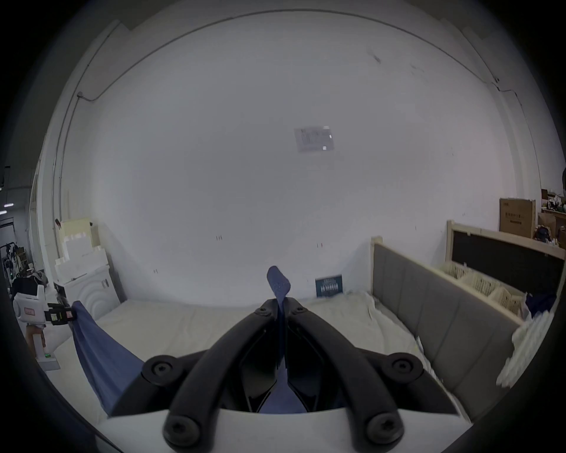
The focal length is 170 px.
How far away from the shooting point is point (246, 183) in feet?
3.16

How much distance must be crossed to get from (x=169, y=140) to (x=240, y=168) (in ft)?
2.03

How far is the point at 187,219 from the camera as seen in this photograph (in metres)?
0.99

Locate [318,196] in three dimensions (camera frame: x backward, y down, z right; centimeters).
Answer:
(-96.8, -17.8, 20.7)

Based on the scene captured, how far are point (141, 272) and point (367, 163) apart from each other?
1.93 meters

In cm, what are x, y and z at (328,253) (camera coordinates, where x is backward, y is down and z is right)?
(-100.8, 16.6, 27.8)

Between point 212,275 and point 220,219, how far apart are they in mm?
386

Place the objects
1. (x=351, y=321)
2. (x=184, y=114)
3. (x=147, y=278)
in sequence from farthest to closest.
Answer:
(x=147, y=278) → (x=184, y=114) → (x=351, y=321)

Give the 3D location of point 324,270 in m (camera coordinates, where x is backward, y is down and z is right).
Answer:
(-1.021, 0.275, 0.260)

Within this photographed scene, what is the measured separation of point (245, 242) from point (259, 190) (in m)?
0.33

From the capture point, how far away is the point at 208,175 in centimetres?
95.7

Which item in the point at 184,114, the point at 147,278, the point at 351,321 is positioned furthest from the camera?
the point at 147,278

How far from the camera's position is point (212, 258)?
1.02m

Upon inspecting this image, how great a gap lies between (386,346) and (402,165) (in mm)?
1092

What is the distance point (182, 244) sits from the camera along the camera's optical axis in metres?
1.02

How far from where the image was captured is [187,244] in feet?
3.33

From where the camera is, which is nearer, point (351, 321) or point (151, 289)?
point (351, 321)

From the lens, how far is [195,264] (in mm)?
1031

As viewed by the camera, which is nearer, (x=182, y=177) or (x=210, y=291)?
(x=182, y=177)

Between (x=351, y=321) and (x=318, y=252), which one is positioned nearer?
(x=351, y=321)

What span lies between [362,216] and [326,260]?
35.8cm

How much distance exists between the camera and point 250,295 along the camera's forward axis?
1.05 metres

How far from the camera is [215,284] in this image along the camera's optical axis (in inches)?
41.05
